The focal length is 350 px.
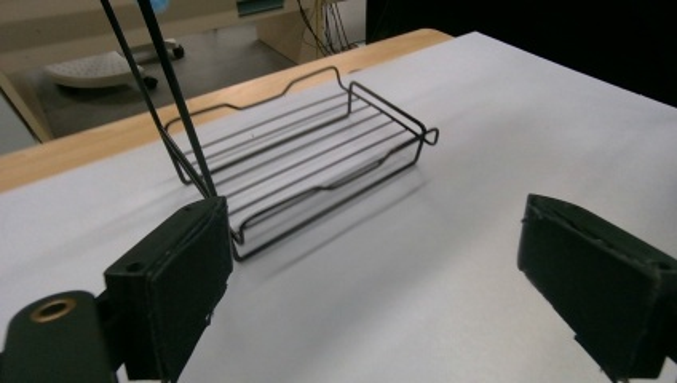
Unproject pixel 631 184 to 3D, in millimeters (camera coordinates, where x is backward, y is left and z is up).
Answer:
(-341, -290, 7)

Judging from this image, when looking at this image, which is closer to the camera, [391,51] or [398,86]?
[398,86]

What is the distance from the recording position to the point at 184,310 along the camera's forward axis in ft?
0.23

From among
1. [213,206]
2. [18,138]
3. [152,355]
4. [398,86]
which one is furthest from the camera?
[18,138]

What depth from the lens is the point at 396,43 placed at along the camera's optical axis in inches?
24.30

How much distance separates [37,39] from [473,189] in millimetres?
1362

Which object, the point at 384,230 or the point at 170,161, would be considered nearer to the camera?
the point at 384,230

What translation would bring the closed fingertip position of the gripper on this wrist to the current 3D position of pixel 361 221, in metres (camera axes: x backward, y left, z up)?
(-0.182, -0.010, -0.017)

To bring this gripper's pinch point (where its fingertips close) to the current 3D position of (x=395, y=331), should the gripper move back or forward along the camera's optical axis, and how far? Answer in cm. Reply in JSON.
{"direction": "forward", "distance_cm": 11.5}

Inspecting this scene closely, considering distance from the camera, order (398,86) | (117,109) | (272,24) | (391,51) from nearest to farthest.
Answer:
(398,86) < (391,51) < (117,109) < (272,24)

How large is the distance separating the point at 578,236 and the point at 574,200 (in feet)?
0.99

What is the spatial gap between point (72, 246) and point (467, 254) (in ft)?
1.01

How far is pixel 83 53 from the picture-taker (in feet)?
3.77

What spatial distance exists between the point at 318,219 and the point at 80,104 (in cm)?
171.5

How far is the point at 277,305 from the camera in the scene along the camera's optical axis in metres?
0.24

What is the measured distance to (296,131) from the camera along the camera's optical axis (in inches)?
15.11

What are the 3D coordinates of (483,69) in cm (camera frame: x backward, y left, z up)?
(-51.5, -21.5, 18.3)

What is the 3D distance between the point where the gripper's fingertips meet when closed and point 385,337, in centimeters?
14.4

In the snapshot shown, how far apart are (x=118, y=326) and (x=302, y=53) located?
1.92m

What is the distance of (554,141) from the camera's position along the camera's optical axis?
15.28 inches

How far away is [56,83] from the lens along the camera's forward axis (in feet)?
5.35

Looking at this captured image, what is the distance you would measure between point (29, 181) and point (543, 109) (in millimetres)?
582

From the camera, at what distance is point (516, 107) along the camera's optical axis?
43.8 centimetres

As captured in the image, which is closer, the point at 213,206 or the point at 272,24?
the point at 213,206

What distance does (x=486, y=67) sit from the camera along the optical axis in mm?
518

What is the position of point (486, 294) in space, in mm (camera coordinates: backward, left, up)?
(-250, -107, -74)

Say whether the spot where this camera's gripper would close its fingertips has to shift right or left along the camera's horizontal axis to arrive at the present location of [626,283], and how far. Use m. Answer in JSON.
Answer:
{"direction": "right", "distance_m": 0.043}
